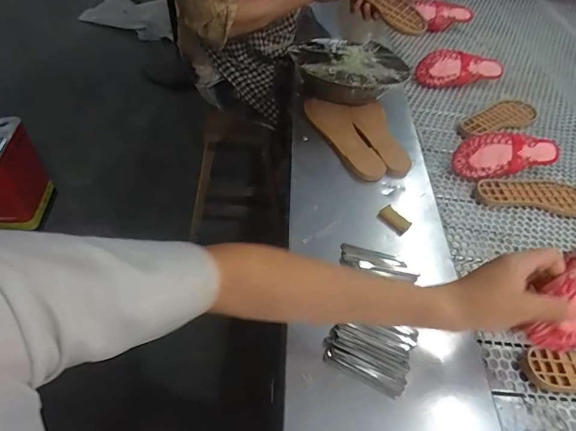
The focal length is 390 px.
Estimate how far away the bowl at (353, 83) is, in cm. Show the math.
Edges: (295, 64), (411, 72)
Real size: about 23.5 cm
Size in pixels = sqrt((411 - 295)^2 + (72 - 64)^2) = 116 px
Depth = focal length * real size / size in pixels = 390 * 23.5 / 116 = 79.0 cm
